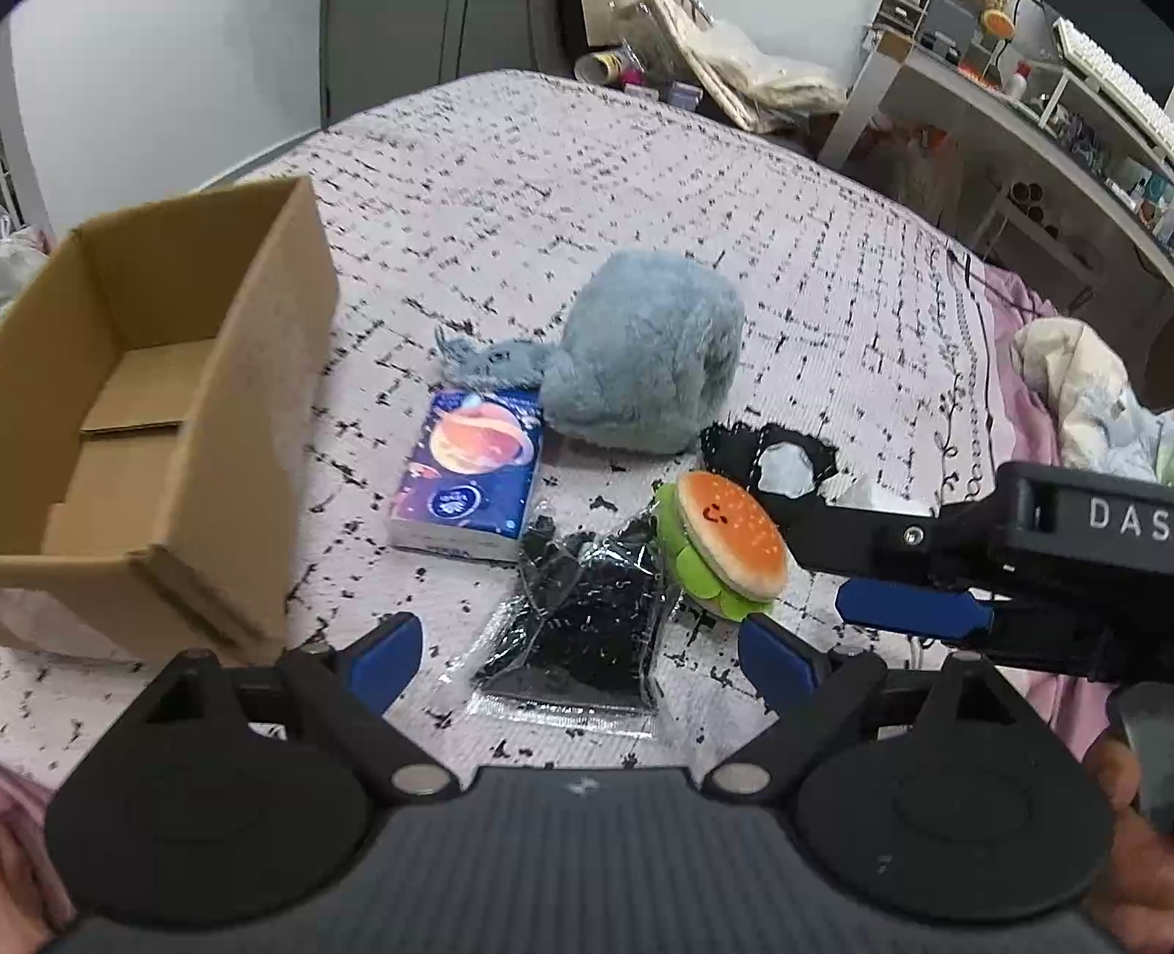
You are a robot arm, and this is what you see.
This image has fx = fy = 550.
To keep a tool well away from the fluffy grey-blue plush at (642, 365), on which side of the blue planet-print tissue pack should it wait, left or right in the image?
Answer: left
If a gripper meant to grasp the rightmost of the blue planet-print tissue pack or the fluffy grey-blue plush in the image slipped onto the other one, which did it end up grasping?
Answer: the blue planet-print tissue pack
